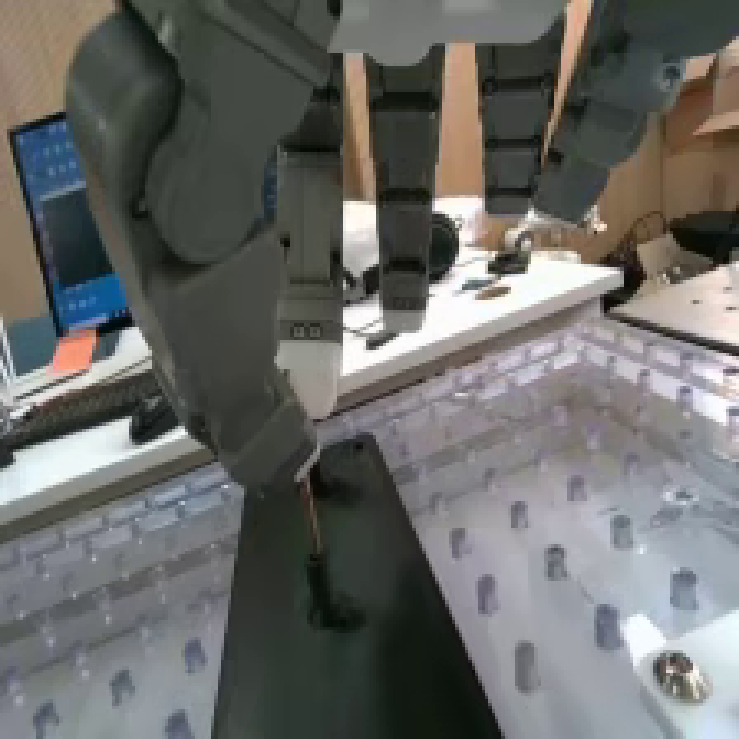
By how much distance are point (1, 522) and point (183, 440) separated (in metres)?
0.22

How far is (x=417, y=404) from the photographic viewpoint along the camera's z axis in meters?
0.28

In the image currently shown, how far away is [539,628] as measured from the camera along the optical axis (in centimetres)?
12.8

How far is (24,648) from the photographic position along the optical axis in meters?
0.18

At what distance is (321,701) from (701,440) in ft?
0.53

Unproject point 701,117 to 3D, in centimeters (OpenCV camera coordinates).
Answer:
(182.6, -105.6, 250.6)

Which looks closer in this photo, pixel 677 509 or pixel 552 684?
pixel 552 684

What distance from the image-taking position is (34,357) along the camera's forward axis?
218.9 centimetres

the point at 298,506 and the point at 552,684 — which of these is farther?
the point at 298,506

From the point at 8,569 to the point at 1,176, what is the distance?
2734 mm

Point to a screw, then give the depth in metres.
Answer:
[681,677], 0.098 metres

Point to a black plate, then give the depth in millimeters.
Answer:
(354, 661), 125 millimeters

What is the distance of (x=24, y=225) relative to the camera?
2.29 meters

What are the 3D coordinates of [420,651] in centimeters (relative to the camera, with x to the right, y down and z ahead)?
(1.2, 5.8, 12.2)

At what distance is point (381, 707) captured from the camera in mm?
111

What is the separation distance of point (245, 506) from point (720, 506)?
18.5 centimetres

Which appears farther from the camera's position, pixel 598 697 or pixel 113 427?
pixel 113 427

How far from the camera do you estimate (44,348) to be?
218.9 cm

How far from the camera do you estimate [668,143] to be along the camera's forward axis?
2717mm
